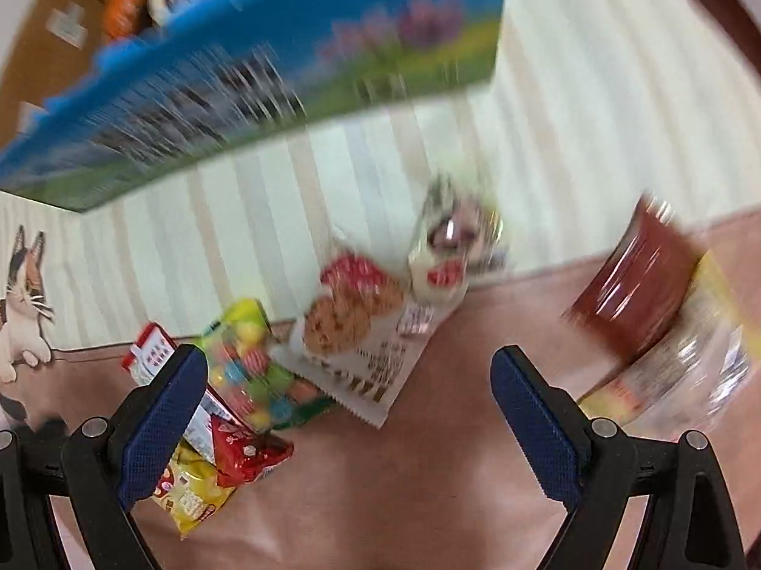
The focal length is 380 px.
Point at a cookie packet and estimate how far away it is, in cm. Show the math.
Position in the image: (358, 342)
Edge pixels: (313, 301), (415, 364)
Apparent size = sqrt((415 - 313)^2 + (364 - 301)^2) = 120 px
Actual size ≈ 7.5 cm
Depth = focal length * actual size / apparent size = 380 * 7.5 / 120 = 23.8 cm
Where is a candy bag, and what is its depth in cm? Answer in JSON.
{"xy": [190, 493], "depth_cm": 24.1}
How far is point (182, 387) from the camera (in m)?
0.09
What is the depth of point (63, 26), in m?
0.25
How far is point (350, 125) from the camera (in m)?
0.24
